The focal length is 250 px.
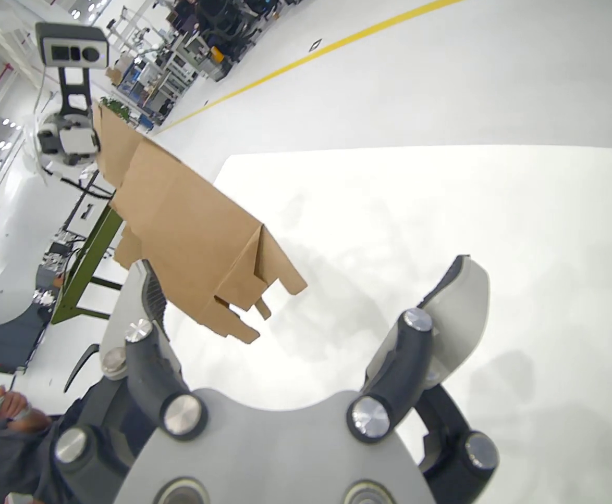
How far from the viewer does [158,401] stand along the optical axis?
60mm

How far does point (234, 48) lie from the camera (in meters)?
3.060

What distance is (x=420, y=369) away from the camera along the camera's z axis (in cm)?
6.7

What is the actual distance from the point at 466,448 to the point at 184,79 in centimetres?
577.7

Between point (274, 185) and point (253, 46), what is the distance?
395.2 cm

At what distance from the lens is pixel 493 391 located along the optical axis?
0.205m

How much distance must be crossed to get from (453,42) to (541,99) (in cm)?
62.9

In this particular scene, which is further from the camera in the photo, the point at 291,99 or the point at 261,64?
the point at 261,64

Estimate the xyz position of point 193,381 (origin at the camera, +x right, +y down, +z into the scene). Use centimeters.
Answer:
(-21.7, 24.9, 45.9)

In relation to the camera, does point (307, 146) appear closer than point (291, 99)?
Yes

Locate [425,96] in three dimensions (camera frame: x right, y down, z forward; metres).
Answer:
(0.582, -0.762, 1.163)

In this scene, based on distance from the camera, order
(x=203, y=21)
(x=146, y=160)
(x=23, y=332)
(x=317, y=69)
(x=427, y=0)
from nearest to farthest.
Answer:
(x=146, y=160) → (x=427, y=0) → (x=317, y=69) → (x=203, y=21) → (x=23, y=332)

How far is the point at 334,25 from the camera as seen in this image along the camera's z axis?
6.612 ft

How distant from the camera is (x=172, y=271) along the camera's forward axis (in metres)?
0.218

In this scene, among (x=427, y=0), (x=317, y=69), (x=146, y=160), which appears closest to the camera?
(x=146, y=160)

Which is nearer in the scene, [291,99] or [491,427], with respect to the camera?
[491,427]

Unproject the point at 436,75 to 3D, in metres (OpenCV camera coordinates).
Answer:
(0.645, -0.873, 1.161)

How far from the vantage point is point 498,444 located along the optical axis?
0.191m

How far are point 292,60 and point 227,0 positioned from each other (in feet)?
4.711

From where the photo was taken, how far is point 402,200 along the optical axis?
319 mm

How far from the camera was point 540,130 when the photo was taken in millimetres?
796

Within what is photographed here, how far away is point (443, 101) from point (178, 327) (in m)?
1.373

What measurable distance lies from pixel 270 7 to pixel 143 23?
8.894 ft
